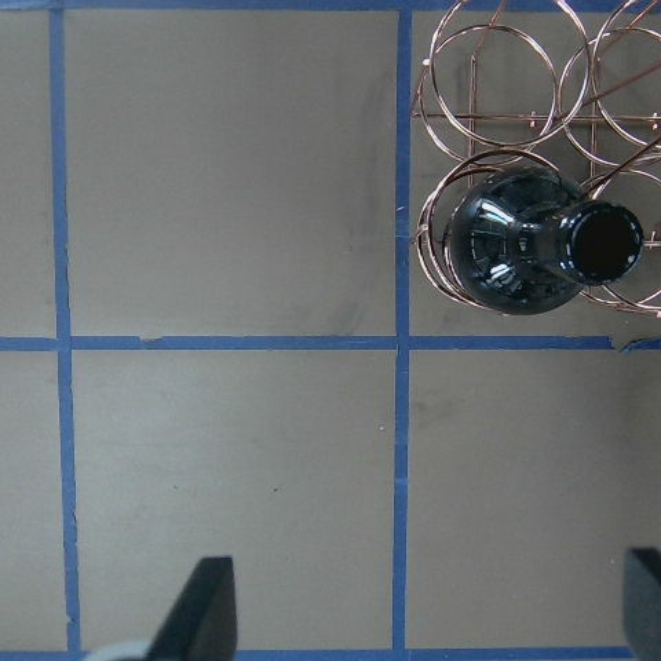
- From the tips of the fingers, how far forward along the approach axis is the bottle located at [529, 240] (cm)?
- Looking down the gripper's axis, the fingertips are behind the bottle located at [529, 240] by 11.0 centimeters.
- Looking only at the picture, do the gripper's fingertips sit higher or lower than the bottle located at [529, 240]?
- In the picture, the gripper's fingertips appear lower than the bottle located at [529, 240].
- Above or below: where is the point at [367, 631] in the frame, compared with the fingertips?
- The point at [367, 631] appears below the fingertips in the frame.
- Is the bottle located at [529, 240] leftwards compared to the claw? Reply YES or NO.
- NO
